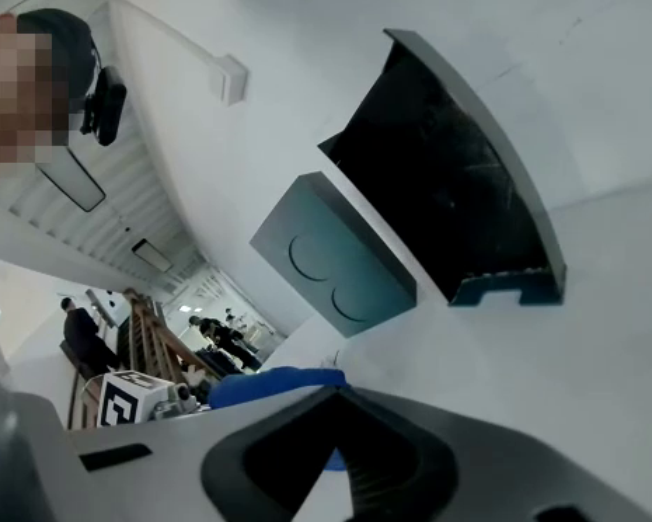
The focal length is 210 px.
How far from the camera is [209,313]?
3.836m

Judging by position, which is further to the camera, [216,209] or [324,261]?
[216,209]

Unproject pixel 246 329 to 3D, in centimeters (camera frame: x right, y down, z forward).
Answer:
(-158.8, 131.9, 391.6)

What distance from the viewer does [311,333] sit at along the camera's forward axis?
527 mm

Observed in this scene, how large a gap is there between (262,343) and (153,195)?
3088 millimetres

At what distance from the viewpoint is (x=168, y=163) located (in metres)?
1.247

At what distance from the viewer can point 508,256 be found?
7.03 inches

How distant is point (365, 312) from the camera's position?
323 mm

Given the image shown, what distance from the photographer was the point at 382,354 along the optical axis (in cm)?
25.7

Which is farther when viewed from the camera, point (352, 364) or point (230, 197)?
point (230, 197)

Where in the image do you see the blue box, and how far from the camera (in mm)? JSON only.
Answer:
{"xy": [335, 267], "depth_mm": 304}

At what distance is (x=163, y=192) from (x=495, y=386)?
9.741ft

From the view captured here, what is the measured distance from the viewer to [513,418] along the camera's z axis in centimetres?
8.6

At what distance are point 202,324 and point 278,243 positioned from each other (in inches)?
166.49

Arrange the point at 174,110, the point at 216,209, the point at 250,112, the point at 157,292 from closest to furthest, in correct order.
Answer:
the point at 250,112
the point at 174,110
the point at 216,209
the point at 157,292

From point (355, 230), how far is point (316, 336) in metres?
0.317

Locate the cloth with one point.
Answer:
[272, 382]

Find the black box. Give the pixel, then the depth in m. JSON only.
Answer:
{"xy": [447, 197], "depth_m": 0.190}

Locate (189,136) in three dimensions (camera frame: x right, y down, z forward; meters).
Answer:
(-0.569, -0.530, 0.753)

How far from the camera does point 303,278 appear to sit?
334 millimetres
